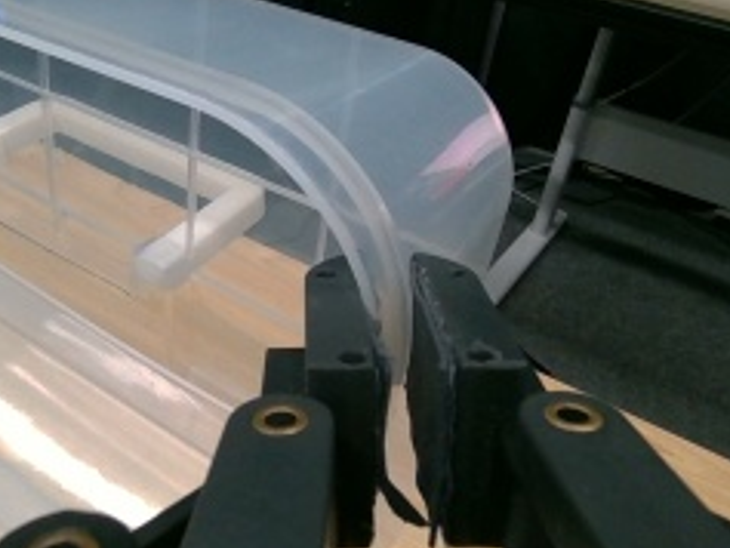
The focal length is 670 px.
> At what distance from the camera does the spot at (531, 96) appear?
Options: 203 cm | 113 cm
203 cm
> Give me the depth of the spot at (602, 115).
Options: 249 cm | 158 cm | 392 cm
158 cm
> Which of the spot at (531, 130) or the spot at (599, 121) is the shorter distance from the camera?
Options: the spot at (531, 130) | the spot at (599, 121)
the spot at (599, 121)
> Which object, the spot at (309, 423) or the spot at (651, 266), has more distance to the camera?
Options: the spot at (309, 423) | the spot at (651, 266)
the spot at (651, 266)
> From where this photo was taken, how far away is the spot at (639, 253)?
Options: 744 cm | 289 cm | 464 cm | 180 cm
180 cm
